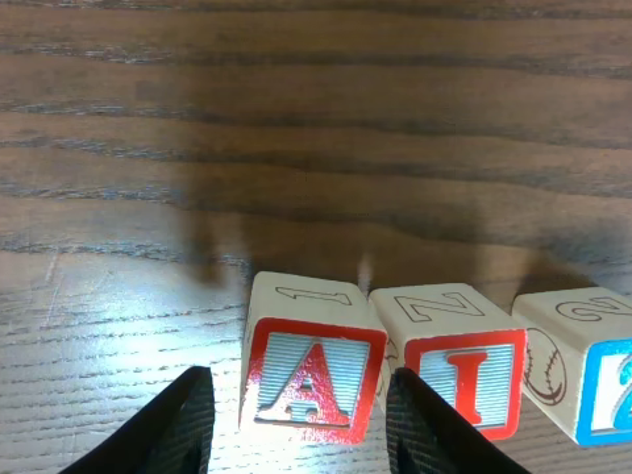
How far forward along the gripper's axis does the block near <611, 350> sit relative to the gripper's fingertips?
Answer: 0.8cm
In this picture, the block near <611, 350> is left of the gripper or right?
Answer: Right
